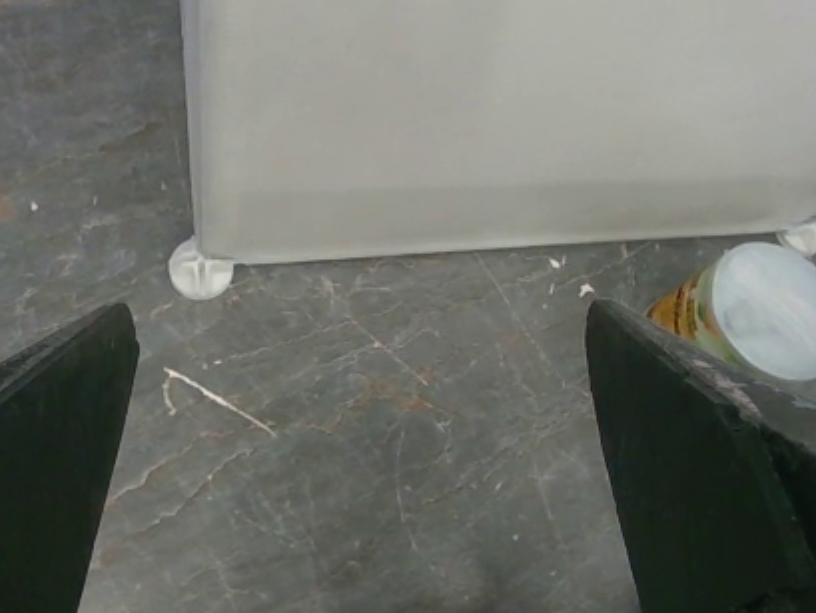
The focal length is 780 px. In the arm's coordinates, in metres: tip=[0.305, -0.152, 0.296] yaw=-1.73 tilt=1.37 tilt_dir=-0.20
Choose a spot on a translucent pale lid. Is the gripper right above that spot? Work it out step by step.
Translucent pale lid: at (777, 308)
Spot straight below the gripper: (256, 514)
Offset right in the picture ≈ 0.257 m
Offset up in the picture ≈ 0.092 m
Picture right, in the arm's axes = (cos(yaw), sin(yaw)) = (cos(-1.73), sin(-1.73)) = (-0.159, -0.987)
Picture up, in the arm's axes = (-sin(yaw), cos(yaw)) = (0.987, -0.159)
Move = offset right × picture right + offset up × picture up = 0.257 × (-0.159, -0.987) + 0.092 × (0.987, -0.159) = (0.050, -0.268) m
Goal = tip + move = (0.305, -0.152) + (0.050, -0.268) = (0.355, -0.420) m
Distance to move = √(0.050² + (-0.268)²) = 0.273 m
Lined up (within 0.02 m)? 0.273 ≥ 0.02, so no
